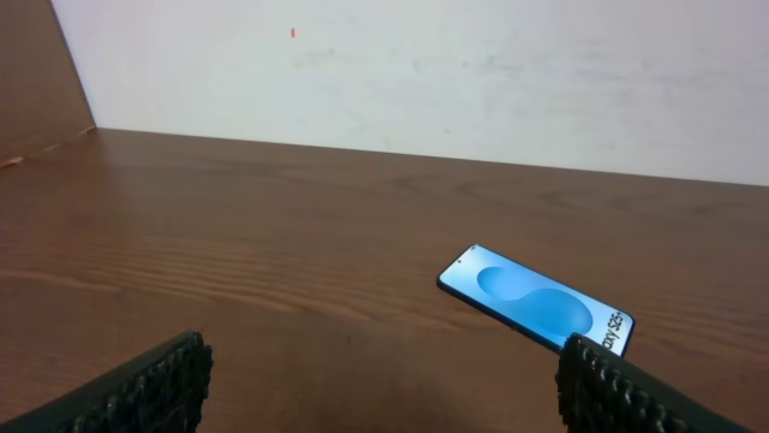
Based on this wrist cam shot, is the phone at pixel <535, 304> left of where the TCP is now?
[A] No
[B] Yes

[A]

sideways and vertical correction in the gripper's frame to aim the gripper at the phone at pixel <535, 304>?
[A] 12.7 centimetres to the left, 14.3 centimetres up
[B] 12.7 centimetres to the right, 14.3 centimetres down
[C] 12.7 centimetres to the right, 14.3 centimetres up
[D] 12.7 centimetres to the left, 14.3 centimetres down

[B]

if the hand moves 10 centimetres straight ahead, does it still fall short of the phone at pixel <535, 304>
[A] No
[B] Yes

[B]

